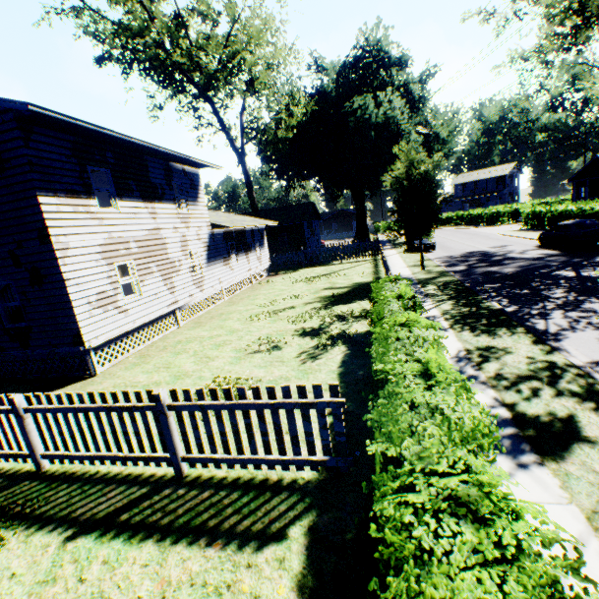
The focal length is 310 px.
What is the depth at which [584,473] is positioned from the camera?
4.21 m

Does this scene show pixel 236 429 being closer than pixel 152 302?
Yes

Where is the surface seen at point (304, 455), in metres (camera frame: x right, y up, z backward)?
(0.09, -2.75, -5.56)

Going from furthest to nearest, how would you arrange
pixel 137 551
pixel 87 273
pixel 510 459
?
1. pixel 87 273
2. pixel 510 459
3. pixel 137 551

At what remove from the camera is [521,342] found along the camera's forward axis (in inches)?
322

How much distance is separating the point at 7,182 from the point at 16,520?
942 centimetres

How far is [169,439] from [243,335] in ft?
24.3

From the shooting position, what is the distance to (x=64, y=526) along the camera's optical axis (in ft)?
16.1

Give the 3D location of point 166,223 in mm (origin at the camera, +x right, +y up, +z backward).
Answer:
(-6398, 3660, -15294)

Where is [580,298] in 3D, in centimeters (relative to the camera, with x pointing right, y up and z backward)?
(994, 4, -1093)

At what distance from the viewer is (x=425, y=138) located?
42.5 m

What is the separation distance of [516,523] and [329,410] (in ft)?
15.8

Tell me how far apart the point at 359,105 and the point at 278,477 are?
43.1m

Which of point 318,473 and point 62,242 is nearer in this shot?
point 318,473

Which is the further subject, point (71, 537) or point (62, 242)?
point (62, 242)

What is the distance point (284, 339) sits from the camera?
1155 cm

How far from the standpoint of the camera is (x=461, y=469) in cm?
285

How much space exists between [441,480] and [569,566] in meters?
0.83

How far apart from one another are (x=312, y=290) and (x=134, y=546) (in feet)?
52.0

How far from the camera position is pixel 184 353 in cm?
1178

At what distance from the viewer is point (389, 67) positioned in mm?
41514

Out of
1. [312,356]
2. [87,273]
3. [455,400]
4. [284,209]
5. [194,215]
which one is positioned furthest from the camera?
[284,209]

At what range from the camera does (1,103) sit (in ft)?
27.7
